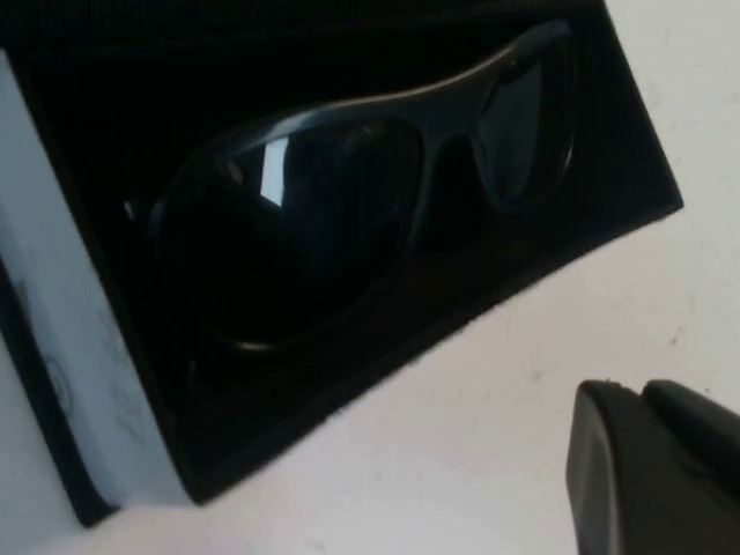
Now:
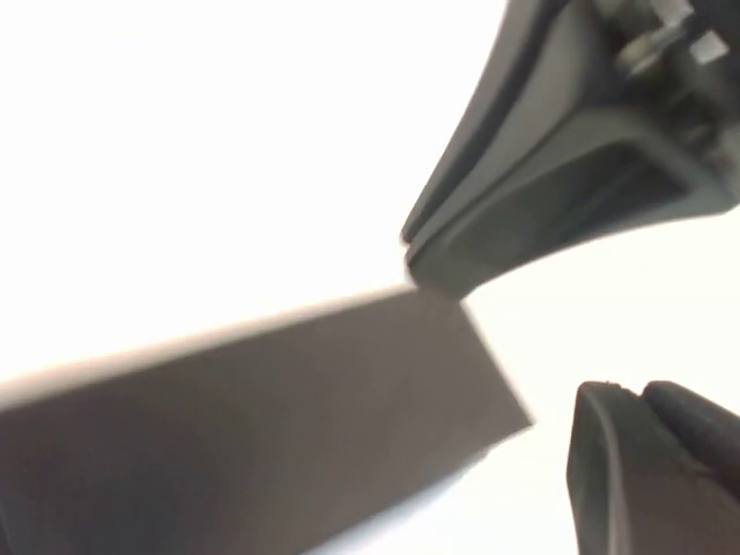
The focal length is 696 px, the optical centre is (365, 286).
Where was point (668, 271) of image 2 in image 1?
out of view
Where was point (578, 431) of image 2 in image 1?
on the gripper
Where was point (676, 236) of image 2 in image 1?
out of view
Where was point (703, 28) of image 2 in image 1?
moved
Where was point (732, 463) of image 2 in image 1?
on the gripper
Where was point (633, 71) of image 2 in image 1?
out of view
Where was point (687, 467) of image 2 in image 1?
on the gripper
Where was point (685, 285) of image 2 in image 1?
out of view
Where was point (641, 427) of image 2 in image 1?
on the gripper
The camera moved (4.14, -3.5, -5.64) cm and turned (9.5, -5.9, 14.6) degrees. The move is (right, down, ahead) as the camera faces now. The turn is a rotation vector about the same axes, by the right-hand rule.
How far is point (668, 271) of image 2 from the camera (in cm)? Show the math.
Same point in image 1: out of view, so can't triangulate
Depth by eye ≈ 36.1 cm
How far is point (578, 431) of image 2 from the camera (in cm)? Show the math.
Same point in image 1: it moves with the camera, so can't triangulate
Depth by eye ≈ 10.8 cm
